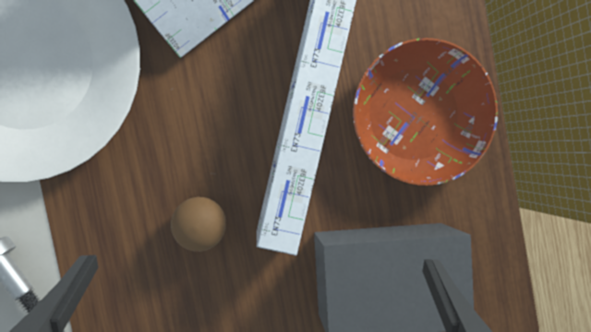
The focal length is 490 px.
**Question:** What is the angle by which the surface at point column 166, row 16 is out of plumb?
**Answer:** ~46 deg

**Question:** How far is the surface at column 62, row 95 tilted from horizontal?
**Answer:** ~0 deg

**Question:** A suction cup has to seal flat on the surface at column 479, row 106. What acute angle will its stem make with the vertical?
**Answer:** ~59 deg

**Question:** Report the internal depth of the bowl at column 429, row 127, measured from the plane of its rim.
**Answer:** ~3.1 cm

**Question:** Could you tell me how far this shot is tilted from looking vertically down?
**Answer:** ~5 deg

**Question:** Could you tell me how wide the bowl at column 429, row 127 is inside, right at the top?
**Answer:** ~11.3 cm

